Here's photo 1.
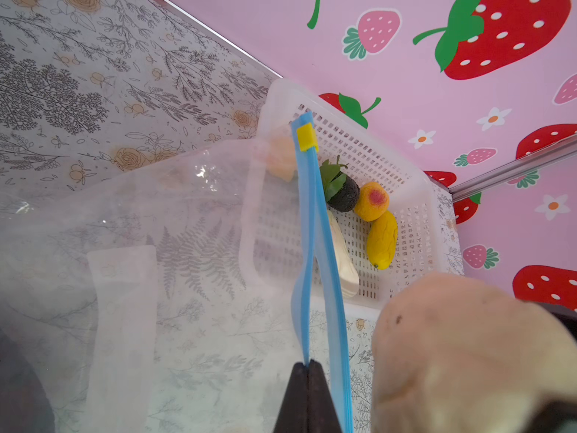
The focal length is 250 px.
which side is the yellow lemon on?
right
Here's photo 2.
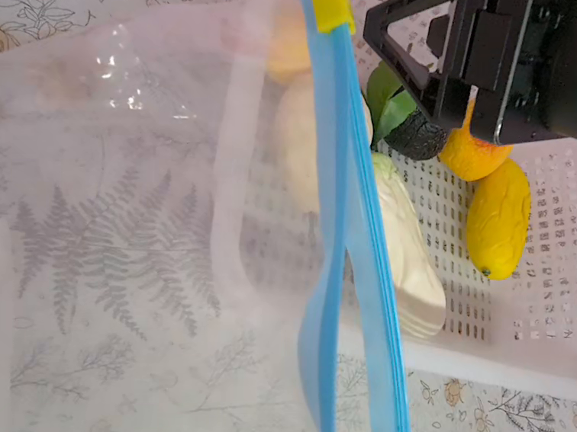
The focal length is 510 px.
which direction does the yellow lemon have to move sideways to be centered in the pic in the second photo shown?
left
